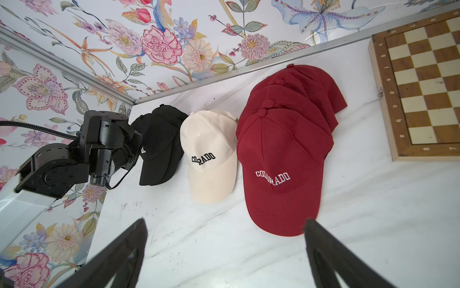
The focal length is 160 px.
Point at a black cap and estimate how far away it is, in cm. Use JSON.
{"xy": [162, 152], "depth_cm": 56.2}
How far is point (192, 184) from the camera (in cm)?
45.5
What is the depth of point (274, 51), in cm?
48.7
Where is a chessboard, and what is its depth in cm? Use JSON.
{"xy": [414, 51], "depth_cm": 28.6}
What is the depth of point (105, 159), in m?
0.313
